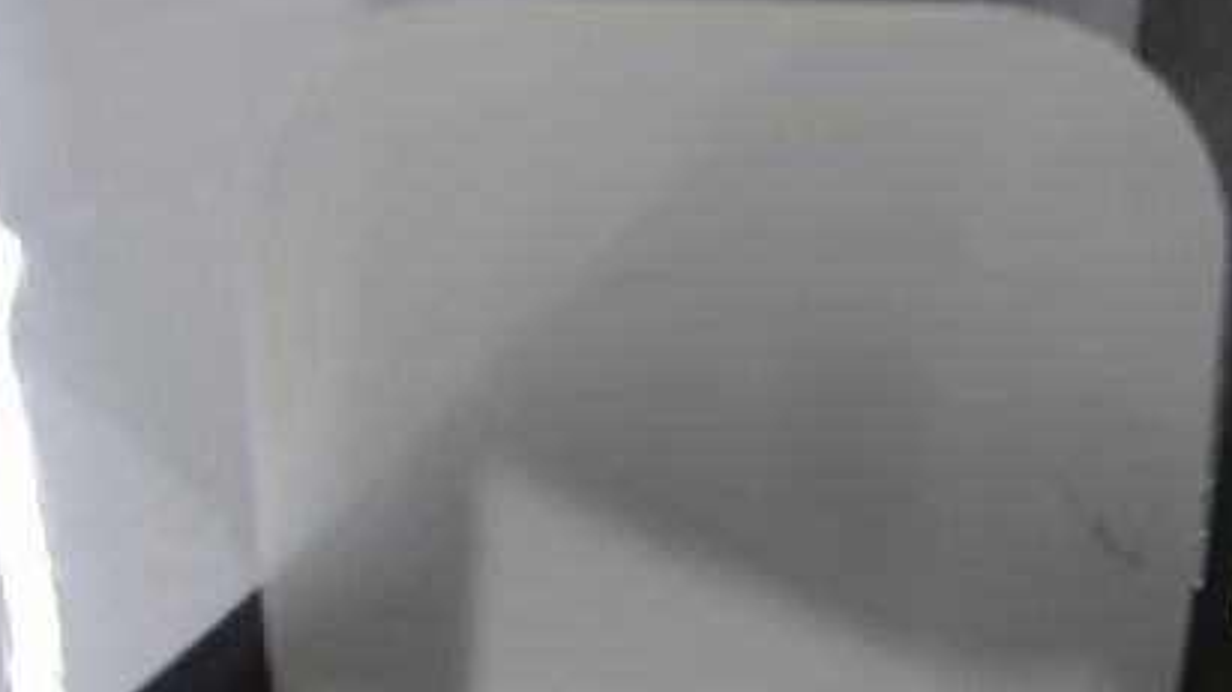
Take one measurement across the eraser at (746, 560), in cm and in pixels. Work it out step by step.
Real size ≈ 6.0 cm
Edges: (268, 560), (1200, 560)
Size in pixels = 1200 - 268 = 932 px
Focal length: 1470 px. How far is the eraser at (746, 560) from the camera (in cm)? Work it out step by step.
Distance from the camera = focal length * real size / size in pixels = 1470 * 6.0 / 932 = 9.5 cm
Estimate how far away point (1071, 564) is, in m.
0.095
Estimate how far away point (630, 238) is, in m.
0.091
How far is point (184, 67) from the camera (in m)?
0.128
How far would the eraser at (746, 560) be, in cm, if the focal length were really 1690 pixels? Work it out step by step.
Distance from the camera = focal length * real size / size in pixels = 1690 * 6.0 / 932 = 10.9 cm
